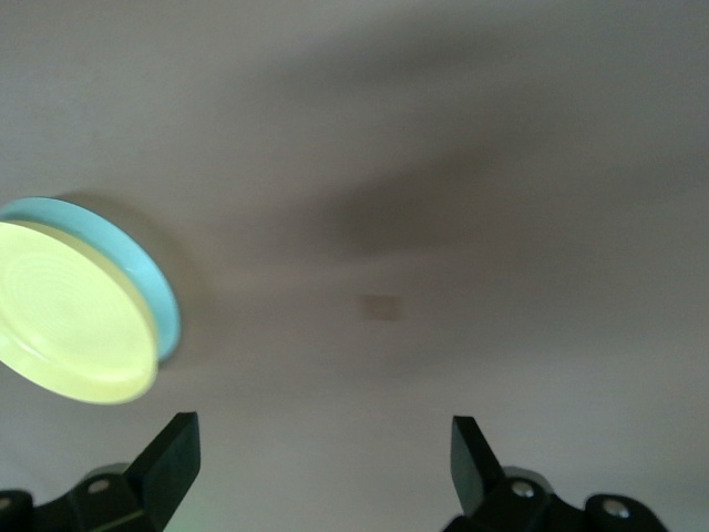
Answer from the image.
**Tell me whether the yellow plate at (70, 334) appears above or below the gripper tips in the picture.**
above

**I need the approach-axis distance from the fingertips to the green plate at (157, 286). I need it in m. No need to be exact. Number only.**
0.19

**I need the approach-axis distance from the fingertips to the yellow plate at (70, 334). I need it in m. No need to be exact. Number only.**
0.21

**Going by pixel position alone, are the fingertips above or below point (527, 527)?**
above

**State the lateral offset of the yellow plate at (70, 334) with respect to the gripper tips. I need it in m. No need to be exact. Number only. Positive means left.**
+0.24

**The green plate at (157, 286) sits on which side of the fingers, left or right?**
left

